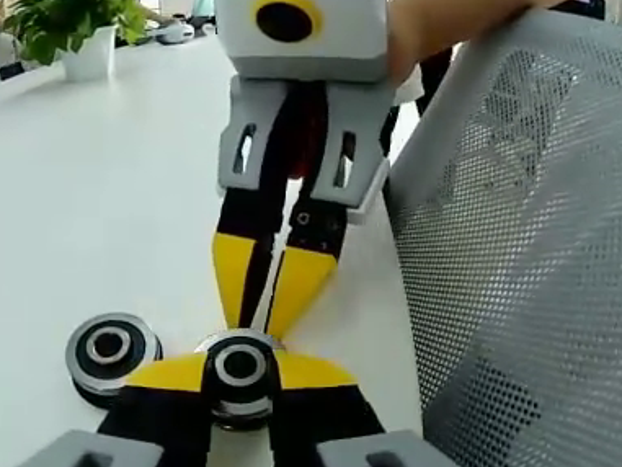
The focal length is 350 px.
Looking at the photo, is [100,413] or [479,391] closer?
[100,413]

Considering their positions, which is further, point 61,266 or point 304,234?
point 61,266

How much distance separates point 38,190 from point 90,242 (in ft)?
0.377

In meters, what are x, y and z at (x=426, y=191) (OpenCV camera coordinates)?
(0.088, -0.029, 0.250)

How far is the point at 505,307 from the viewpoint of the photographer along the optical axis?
15.6cm

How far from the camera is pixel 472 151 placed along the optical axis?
0.218m

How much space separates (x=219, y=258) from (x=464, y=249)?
143mm

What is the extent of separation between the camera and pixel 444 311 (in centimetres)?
18.8

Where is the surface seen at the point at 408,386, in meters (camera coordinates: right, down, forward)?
(0.047, 0.070, 0.144)

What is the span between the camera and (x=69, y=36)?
528 mm

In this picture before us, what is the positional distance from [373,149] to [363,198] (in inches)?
0.88

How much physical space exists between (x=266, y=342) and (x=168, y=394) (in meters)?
0.060

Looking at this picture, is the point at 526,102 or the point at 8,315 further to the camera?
the point at 526,102

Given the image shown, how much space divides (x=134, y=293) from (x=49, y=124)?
1.296 ft

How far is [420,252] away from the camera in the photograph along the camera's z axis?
23.1 centimetres

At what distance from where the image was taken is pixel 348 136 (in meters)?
0.150

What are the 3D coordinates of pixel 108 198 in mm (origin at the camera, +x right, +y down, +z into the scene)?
(-159, -25, 239)

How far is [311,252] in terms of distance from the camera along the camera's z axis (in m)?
0.141

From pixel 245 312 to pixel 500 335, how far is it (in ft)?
0.417

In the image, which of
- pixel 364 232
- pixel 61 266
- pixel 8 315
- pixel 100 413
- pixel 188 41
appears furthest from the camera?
pixel 188 41

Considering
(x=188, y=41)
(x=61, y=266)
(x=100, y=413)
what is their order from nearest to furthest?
(x=100, y=413) < (x=61, y=266) < (x=188, y=41)

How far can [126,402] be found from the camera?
7.0 cm

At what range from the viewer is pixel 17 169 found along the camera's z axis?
26.4 cm
